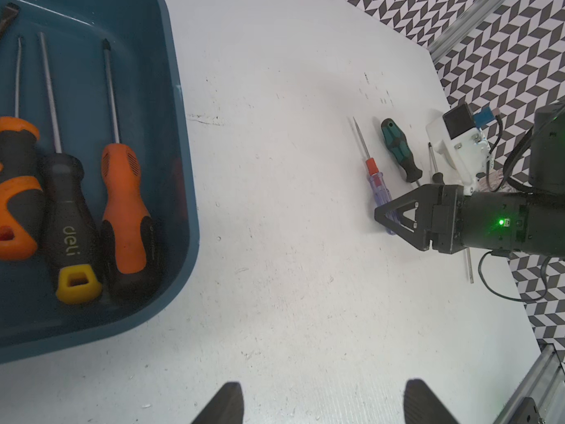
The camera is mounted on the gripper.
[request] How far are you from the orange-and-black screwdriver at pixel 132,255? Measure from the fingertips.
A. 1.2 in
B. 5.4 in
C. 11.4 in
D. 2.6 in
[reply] B
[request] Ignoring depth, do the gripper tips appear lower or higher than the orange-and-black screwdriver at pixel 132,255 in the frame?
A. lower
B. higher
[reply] A
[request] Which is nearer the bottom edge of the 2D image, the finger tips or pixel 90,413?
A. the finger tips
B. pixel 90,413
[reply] B
